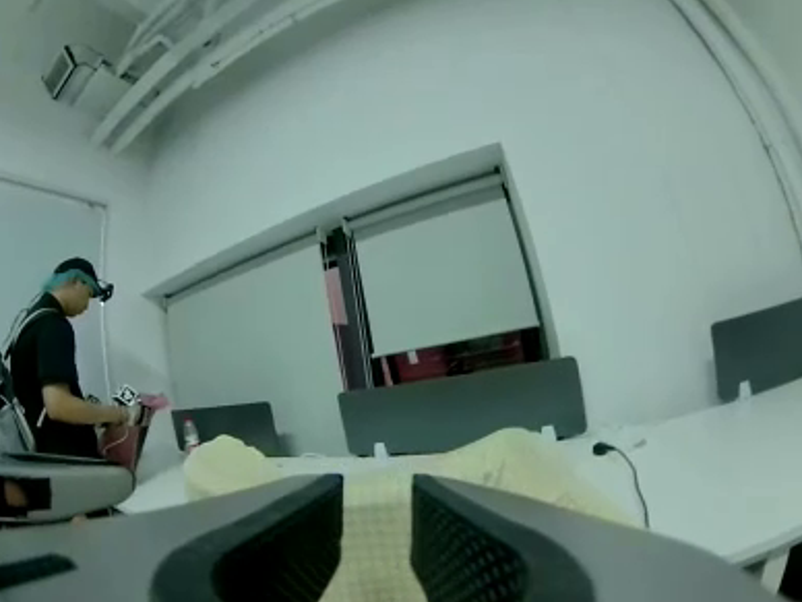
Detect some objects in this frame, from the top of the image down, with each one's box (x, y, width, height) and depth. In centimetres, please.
- gray desk divider: [339, 358, 248, 97]; 96.9 cm
- gray desk divider: [172, 401, 113, 56]; 125.7 cm

